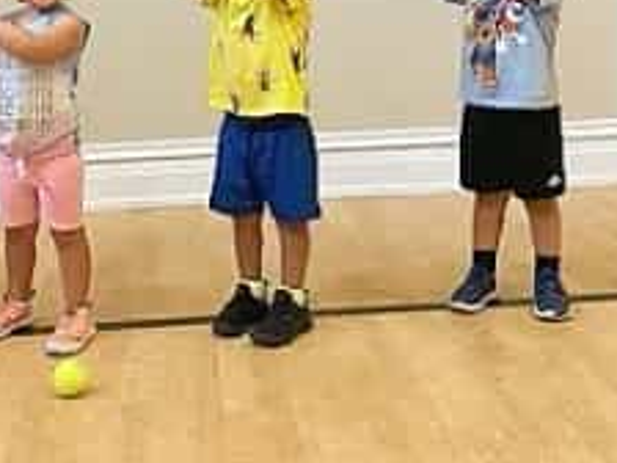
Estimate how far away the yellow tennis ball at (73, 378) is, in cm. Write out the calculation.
Endpoints: (50, 378), (91, 378)
True span ≈ 7.5 cm
Apparent span = 91 − 50 = 41 px
Focal length ≈ 1390 px
Distance from the camera = focal length × true span / apparent span = 1390 × 7.5 / 41 = 254.3 cm
